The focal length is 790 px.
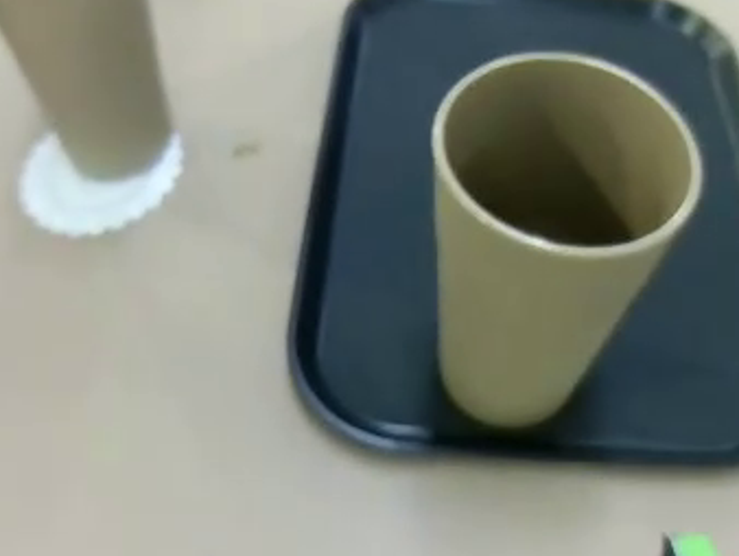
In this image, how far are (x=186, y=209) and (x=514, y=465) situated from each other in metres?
0.219

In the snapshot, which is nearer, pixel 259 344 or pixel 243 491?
pixel 243 491

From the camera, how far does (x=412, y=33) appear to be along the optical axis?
0.493 meters

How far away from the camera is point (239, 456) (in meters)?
0.349

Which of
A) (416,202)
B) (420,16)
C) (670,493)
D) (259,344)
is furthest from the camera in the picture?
(420,16)

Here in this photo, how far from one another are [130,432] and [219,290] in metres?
0.085

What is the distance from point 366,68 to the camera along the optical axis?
475mm

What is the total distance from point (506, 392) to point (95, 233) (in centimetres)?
23.8

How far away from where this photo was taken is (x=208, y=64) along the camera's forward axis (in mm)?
484

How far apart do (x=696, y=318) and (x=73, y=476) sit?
31.5cm

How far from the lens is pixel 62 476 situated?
34.4 centimetres

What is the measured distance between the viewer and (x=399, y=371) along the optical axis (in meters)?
0.368

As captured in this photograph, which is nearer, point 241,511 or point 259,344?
point 241,511

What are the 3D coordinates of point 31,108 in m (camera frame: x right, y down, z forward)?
(-0.215, -0.108, 0.468)

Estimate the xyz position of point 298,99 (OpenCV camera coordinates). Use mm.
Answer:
(-43, -106, 466)

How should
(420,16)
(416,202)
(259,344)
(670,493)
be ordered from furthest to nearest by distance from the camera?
1. (420,16)
2. (416,202)
3. (259,344)
4. (670,493)

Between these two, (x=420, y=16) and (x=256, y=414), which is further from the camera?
(x=420, y=16)

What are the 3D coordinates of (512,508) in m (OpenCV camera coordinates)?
(0.062, 0.101, 0.335)

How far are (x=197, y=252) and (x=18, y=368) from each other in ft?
0.364

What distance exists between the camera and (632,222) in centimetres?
28.7

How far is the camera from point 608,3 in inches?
20.08

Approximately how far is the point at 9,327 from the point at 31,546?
11.8 centimetres

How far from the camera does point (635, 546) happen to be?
1.061ft
